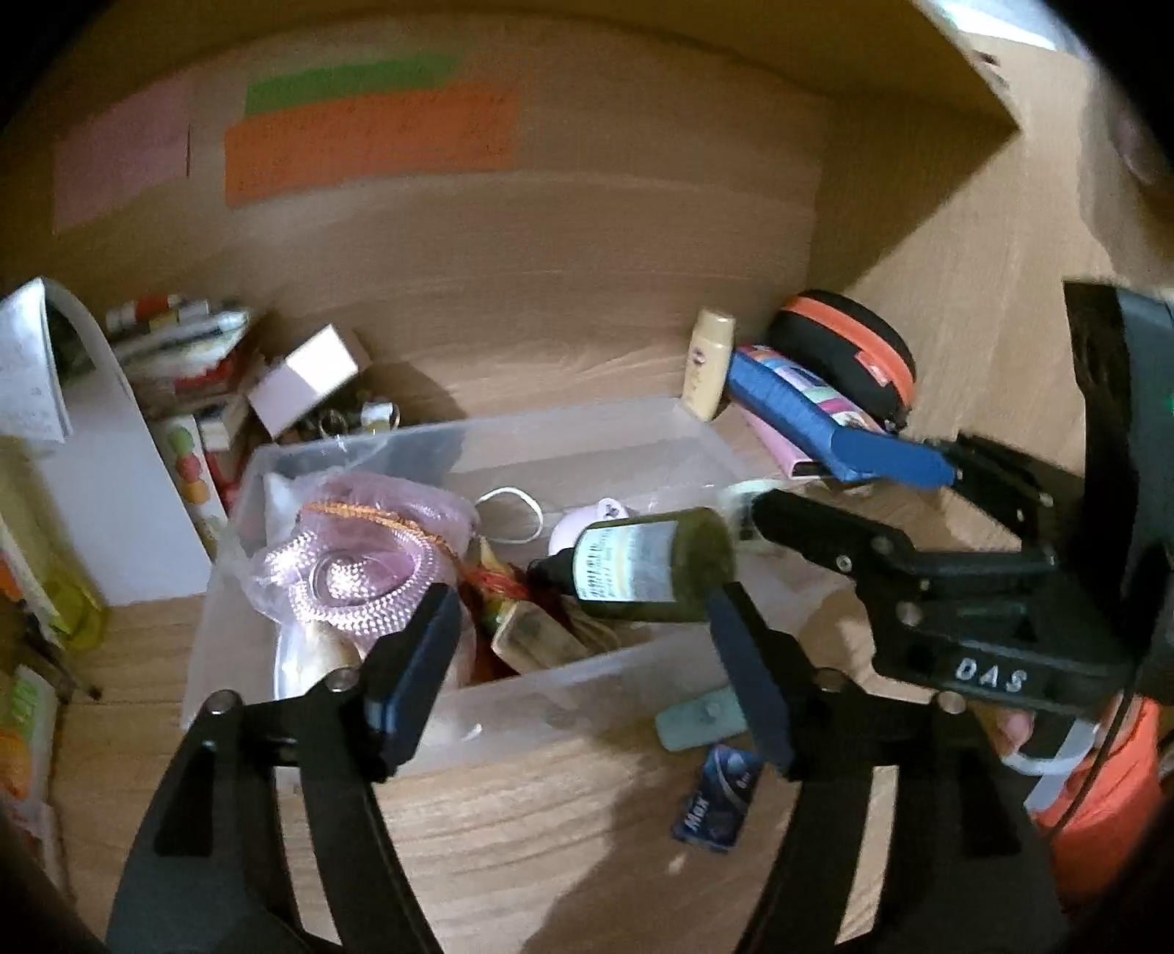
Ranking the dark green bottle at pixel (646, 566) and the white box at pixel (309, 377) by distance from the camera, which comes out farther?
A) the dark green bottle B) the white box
B
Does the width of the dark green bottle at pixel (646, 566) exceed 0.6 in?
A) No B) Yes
B
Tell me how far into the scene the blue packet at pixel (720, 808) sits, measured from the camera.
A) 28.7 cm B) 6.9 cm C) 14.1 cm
C
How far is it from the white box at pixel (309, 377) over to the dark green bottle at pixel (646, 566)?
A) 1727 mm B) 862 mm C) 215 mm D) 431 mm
C
